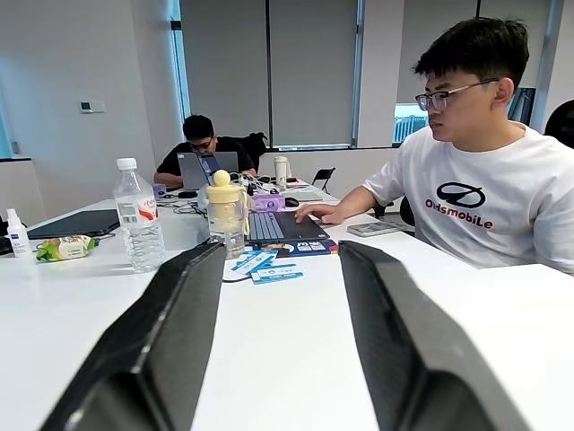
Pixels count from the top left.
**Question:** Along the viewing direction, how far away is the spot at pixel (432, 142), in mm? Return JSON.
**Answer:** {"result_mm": 785}

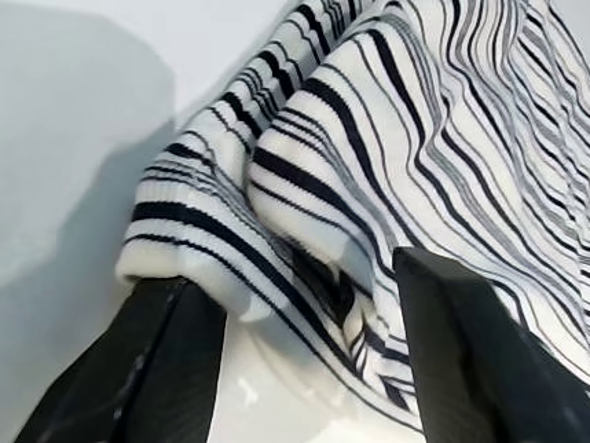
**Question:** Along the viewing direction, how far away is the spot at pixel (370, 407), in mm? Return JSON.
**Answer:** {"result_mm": 126}

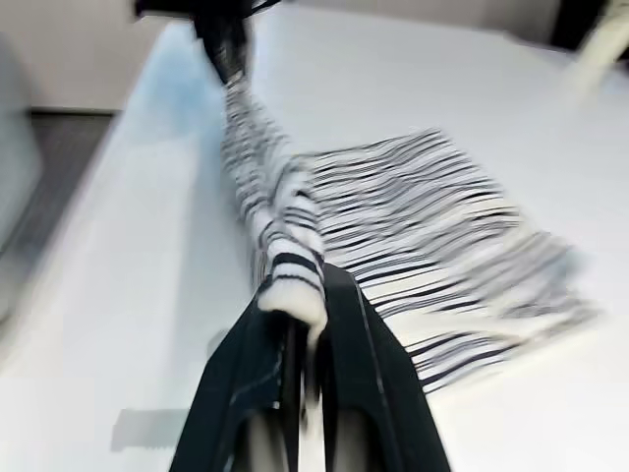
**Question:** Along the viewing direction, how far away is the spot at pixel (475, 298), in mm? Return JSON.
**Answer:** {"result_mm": 220}

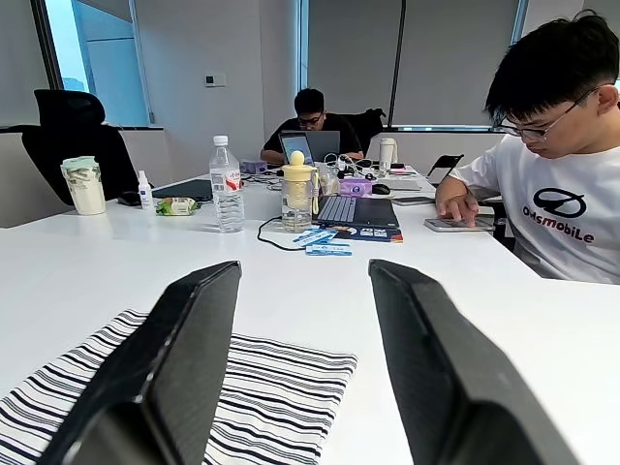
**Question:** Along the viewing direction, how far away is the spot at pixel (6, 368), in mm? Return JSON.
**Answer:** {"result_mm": 315}

